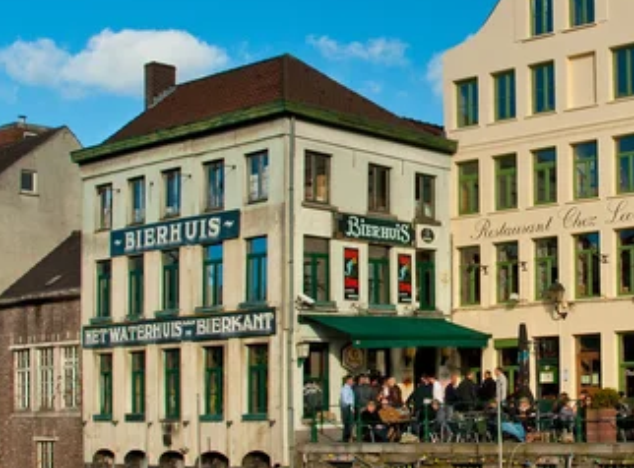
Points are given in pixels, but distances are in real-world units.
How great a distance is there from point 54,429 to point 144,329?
6.21m

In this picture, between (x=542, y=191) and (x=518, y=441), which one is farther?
(x=542, y=191)

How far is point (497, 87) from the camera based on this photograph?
145 ft

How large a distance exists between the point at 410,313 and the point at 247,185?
6.50 meters

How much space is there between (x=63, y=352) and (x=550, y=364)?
16.6 metres

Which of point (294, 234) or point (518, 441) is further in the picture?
point (294, 234)

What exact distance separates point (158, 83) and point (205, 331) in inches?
465

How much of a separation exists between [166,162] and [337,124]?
610 centimetres

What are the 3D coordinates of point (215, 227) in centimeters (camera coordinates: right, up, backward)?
(-300, 20, -4185)

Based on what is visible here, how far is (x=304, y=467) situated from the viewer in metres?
37.9

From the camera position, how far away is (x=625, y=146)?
41082mm

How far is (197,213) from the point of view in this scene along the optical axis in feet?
140

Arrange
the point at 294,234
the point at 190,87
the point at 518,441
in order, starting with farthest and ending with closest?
1. the point at 190,87
2. the point at 294,234
3. the point at 518,441

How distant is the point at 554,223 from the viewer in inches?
1667

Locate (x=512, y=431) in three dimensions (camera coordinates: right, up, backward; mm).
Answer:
(4660, -4707, -33427)

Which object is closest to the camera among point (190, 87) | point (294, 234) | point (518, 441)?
point (518, 441)

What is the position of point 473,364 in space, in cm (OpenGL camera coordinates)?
(492, -411, -4418)

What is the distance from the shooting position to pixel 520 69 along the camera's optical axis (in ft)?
142

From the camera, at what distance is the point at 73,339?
47.5m

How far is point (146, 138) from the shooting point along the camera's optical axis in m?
44.3

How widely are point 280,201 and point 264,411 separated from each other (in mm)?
5941

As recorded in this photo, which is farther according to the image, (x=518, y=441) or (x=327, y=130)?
(x=327, y=130)

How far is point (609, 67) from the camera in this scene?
41.2m
